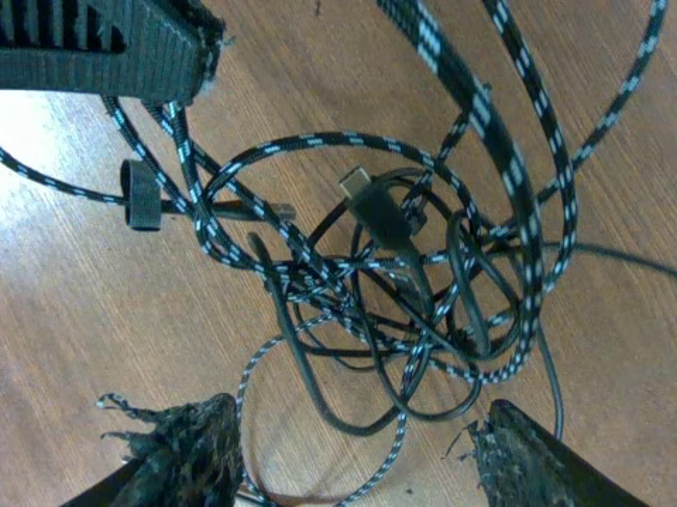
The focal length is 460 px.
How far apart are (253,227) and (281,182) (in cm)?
3.8

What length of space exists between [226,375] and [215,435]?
25.2cm

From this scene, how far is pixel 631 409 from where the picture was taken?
1.013 feet

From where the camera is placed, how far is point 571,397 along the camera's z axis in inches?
12.23

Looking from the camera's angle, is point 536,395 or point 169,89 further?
point 536,395

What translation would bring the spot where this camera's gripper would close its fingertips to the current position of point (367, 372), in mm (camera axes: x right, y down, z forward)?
(15, 48, 222)

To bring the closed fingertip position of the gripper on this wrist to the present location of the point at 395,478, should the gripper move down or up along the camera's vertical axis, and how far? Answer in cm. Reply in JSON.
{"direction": "down", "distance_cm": 12.0}

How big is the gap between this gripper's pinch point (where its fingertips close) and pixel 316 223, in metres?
0.24

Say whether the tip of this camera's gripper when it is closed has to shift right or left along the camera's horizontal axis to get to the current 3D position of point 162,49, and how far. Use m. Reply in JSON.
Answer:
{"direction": "left", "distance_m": 0.042}

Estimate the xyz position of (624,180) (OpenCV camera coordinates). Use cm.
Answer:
(20.7, -5.3, 31.9)

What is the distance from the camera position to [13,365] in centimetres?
32.7

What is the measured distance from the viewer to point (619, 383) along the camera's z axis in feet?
1.02

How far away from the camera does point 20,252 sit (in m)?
0.33

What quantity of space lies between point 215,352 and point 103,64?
24.9 centimetres

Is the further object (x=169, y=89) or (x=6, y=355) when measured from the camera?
(x=6, y=355)

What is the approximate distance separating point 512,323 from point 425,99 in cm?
17.1

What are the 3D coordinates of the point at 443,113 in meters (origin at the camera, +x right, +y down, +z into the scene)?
(0.076, -0.101, 0.327)

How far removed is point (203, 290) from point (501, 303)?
209 mm

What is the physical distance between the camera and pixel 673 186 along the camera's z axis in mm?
317

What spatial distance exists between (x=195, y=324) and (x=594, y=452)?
0.29 m

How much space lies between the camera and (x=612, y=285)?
315mm

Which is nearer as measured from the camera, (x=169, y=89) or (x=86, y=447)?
(x=169, y=89)

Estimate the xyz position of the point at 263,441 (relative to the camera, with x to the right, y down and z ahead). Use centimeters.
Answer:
(-5.1, 12.9, 31.7)

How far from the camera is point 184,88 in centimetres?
10.3

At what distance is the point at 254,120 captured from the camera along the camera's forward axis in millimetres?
331
